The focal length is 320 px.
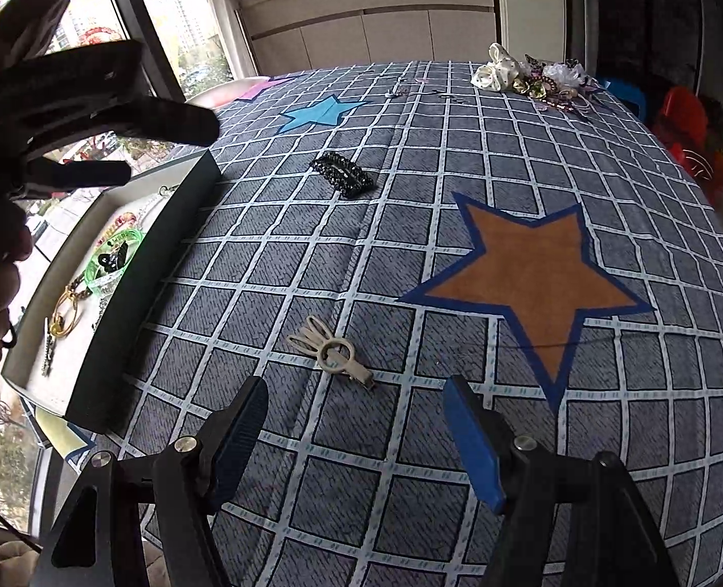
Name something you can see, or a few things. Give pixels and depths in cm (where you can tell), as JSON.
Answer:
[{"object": "grey jewelry tray", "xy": [158, 239], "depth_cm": 21.7}, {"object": "green bangle", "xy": [112, 265]}, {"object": "beige hair clip", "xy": [332, 351], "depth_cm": 15.6}, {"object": "black sparkly hair clip", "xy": [345, 175], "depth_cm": 24.5}]

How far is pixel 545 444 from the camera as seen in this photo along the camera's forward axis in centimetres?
11.2

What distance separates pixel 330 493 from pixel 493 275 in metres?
0.143

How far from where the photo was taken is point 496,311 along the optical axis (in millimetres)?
157

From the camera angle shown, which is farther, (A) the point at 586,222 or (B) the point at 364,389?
(A) the point at 586,222

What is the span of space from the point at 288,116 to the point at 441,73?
0.267 meters

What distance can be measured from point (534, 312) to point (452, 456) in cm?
8.7

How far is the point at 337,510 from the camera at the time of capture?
0.112 meters

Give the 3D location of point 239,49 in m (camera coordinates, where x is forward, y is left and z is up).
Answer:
(1.052, 0.556, 1.142)

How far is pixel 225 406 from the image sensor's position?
14.9 cm

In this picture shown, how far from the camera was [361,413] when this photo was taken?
137mm

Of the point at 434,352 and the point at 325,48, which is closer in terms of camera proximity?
the point at 434,352

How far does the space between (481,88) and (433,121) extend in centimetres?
15.3

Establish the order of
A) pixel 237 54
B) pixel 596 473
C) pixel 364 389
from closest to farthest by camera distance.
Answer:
1. pixel 596 473
2. pixel 364 389
3. pixel 237 54

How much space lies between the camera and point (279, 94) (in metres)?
0.465

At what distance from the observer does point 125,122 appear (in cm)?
7.1

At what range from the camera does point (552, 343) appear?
14.0cm

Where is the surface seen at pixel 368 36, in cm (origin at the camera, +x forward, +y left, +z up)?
(103.8, -3.7, 113.0)
